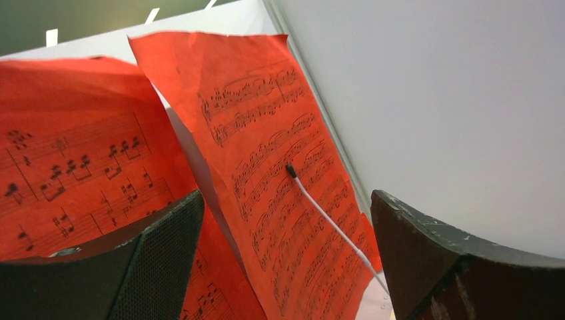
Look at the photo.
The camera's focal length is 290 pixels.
**So is the red page at pixel (228, 79) left of the fingers, or right of them?
[A] left [B] right**
[A] left

**Robot self-check: advance 5 centimeters in gripper direction; still short of the red page at pixel (228, 79)?
[A] Yes [B] No**
[A] Yes

